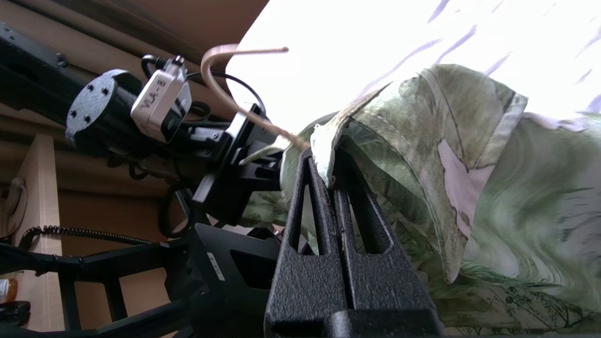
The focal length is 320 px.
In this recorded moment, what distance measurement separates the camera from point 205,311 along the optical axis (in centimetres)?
34.4

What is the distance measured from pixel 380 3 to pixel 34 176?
1.353 metres

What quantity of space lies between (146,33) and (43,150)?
2.079ft

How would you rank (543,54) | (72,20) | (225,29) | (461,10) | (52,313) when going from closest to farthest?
1. (543,54)
2. (461,10)
3. (52,313)
4. (72,20)
5. (225,29)

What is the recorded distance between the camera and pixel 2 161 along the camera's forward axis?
1343mm

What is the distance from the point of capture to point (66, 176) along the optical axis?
61.78 inches

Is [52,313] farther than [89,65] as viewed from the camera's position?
No

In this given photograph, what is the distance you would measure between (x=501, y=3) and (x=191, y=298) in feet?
1.810

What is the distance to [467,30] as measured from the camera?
45.8 cm

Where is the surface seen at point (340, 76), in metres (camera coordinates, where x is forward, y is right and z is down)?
(0.577, 0.071, -0.168)

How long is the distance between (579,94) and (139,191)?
1.994 metres

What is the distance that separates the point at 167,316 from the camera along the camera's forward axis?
0.321 metres

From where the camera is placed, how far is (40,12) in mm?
1139

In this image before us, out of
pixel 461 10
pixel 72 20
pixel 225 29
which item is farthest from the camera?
pixel 225 29

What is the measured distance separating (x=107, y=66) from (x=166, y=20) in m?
0.312

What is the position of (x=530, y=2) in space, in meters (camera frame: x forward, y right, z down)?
(0.414, 0.303, -0.219)

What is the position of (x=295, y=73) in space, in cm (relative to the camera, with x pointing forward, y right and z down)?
(64.1, -1.1, -19.1)

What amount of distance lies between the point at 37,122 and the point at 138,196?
27.31 inches

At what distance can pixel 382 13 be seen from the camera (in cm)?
54.7

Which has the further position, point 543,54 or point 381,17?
point 381,17

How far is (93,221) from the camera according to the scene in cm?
163.6

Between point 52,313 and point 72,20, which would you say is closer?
point 52,313

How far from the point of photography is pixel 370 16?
0.561m
